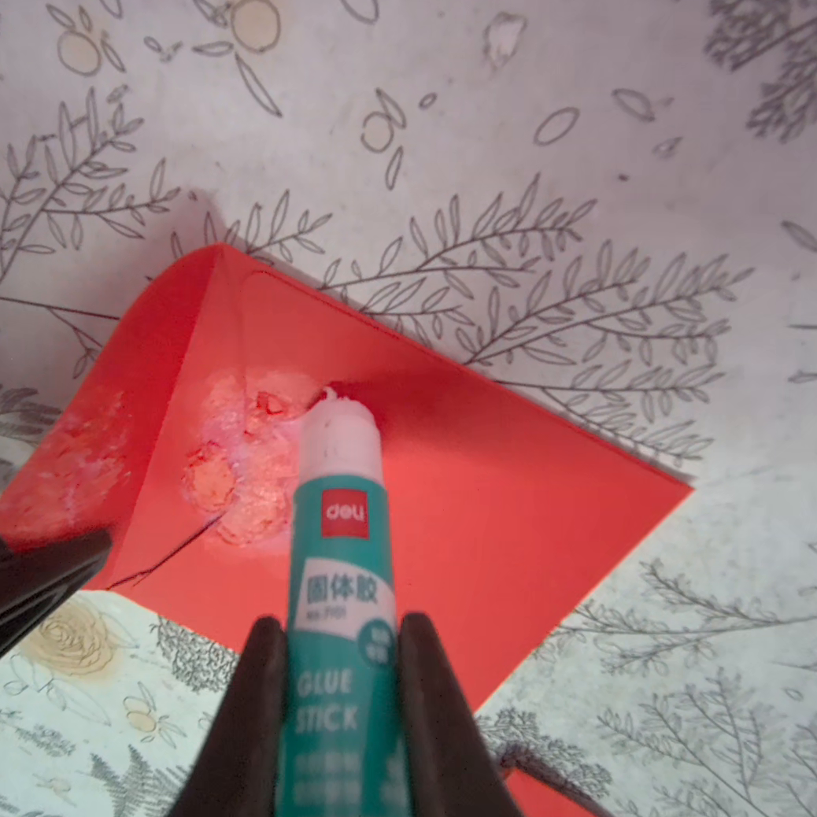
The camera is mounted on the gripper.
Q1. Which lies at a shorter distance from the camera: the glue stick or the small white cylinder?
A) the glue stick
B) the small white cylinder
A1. A

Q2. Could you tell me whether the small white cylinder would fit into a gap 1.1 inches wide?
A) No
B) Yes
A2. B

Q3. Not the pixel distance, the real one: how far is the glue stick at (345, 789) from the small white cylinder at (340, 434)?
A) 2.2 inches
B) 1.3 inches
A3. A

